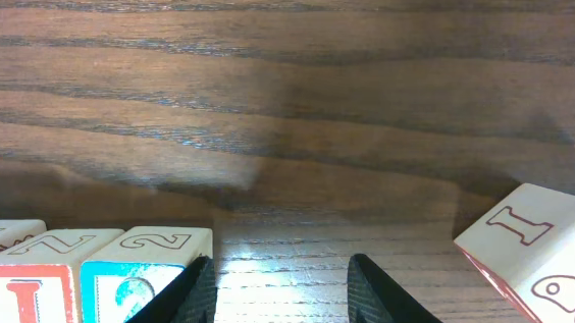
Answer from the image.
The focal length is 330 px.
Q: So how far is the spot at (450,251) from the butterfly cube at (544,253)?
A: They're about 1.3 inches apart.
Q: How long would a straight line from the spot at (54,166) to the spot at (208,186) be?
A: The distance is about 2.2 inches.
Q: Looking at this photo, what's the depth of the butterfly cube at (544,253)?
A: I'd estimate 3.3 inches.
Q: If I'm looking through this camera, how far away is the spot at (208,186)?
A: It's 4.5 inches away.
